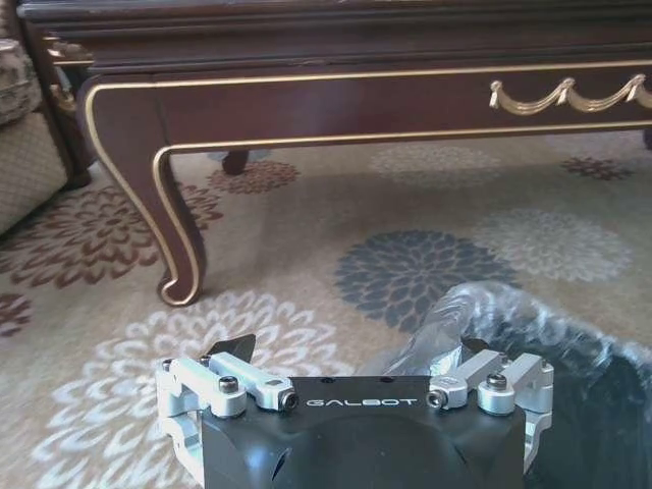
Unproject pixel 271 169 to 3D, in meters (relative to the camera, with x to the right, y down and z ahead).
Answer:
(-0.199, -0.283, 1.409)

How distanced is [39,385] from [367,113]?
66.8cm

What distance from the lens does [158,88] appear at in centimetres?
57.5

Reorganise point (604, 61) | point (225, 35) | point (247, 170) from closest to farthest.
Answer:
1. point (225, 35)
2. point (604, 61)
3. point (247, 170)

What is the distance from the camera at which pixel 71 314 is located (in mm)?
775

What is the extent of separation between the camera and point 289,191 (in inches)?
49.11

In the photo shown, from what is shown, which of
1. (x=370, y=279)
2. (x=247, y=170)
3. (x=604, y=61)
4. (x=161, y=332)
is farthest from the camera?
(x=247, y=170)

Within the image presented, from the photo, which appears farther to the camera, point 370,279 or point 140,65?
point 370,279

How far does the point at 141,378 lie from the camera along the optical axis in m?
0.64

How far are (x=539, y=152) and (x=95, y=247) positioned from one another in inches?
58.29

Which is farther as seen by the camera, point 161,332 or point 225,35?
point 161,332

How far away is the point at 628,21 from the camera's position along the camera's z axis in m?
0.56

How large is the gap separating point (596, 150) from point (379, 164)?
81.2cm

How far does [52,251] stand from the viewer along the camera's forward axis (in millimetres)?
979

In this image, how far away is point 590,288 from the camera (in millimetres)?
789

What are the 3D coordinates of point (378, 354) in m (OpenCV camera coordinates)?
(0.083, 0.171, 0.666)

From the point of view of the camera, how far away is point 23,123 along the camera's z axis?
1042 millimetres

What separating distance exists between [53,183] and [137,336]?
727 millimetres

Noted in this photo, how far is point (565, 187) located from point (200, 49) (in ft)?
3.62

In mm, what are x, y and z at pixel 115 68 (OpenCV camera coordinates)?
(-297, -254, 557)

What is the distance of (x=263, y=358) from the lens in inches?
26.20

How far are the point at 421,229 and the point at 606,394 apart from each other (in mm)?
727

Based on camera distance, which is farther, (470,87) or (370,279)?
(370,279)
